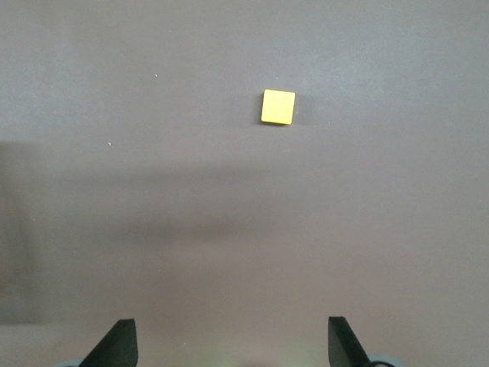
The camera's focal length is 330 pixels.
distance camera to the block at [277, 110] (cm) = 53.2
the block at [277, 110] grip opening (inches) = 1.9
